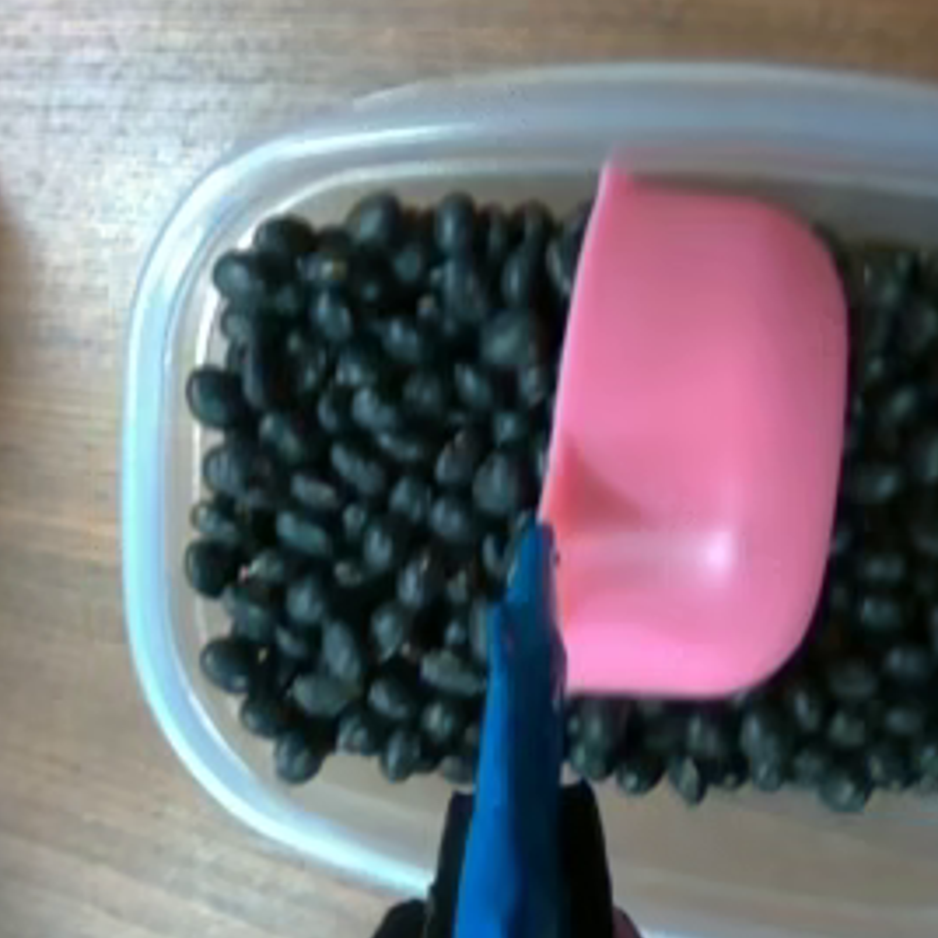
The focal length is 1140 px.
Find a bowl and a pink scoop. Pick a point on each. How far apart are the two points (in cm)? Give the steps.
Bowl: pixel (936, 901), depth ~ 15.7 cm
Pink scoop: pixel (705, 358), depth ~ 14.3 cm
Offset across the image ~ 8.1 cm
Depth offset = 15.7 - 14.3 = 1.4 cm
Straight-line distance = sqrt(offset across the image**2 + depth offset**2) = sqrt(8.1**2 + 1.4**2) = 8.2 cm
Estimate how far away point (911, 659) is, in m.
0.18
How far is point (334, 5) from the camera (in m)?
0.23
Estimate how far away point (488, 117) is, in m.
0.15
